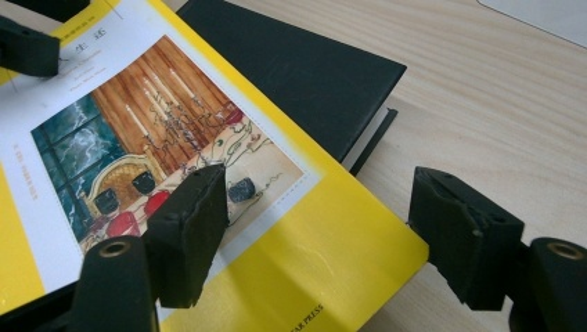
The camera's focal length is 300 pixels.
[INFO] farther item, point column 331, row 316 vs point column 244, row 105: Point column 244, row 105.
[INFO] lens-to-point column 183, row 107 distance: 5.1 in.
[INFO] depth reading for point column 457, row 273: 2.7 in.
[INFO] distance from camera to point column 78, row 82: 5.9 in.
